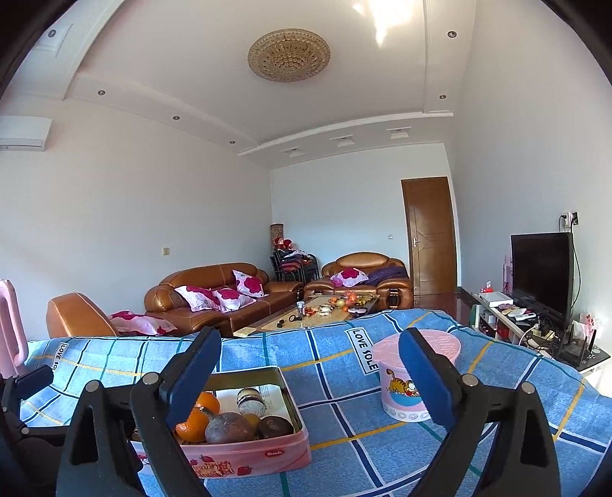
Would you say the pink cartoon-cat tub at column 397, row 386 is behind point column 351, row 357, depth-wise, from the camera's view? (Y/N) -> N
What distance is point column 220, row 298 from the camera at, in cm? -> 237.1 cm
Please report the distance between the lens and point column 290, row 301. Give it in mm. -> 3184 mm
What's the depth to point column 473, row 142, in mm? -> 2151 mm
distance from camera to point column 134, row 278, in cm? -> 201.7 cm
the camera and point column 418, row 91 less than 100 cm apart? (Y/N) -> N
